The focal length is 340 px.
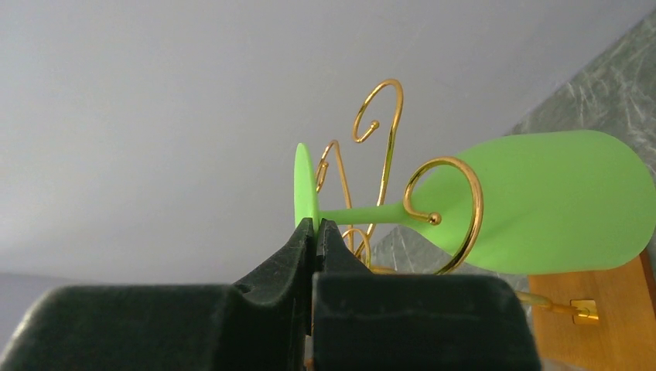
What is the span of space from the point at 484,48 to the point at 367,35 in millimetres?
154

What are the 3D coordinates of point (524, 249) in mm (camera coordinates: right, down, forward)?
(90, 31, 158)

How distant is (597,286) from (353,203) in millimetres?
408

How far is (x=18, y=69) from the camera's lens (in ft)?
1.39

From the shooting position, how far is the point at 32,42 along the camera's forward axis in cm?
40.0

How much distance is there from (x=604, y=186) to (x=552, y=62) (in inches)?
14.73

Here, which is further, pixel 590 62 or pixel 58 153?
pixel 58 153

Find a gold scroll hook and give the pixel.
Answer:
(476, 202)

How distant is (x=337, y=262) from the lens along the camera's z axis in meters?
0.09

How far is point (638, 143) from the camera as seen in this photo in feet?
1.22

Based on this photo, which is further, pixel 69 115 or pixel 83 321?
pixel 69 115

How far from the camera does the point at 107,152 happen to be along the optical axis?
0.54m

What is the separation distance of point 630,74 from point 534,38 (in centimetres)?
11.7

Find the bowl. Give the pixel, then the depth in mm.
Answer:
(557,201), 155 mm

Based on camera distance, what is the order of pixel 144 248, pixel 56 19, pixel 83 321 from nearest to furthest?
1. pixel 83 321
2. pixel 56 19
3. pixel 144 248

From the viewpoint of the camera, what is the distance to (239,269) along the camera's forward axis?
893 millimetres

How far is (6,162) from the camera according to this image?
0.55 metres

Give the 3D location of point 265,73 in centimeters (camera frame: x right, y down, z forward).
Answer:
(-9.0, -14.6, 44.0)

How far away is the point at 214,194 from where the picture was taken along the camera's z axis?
634mm
